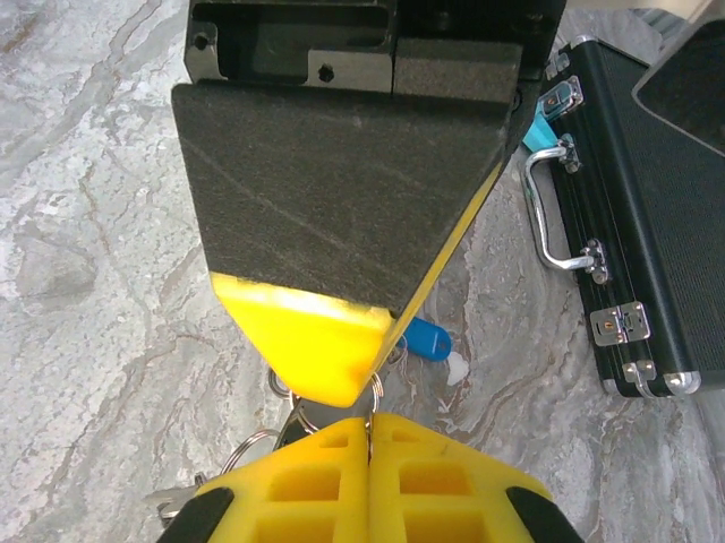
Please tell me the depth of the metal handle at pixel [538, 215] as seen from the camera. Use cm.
around 35.2 centimeters
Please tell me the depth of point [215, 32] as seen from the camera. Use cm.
around 8.2 centimeters
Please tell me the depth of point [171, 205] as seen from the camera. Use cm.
around 22.2 centimeters
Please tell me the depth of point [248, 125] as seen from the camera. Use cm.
around 7.4 centimeters
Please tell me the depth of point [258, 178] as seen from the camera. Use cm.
around 7.5 centimeters
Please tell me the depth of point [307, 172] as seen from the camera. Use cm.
around 7.2 centimeters
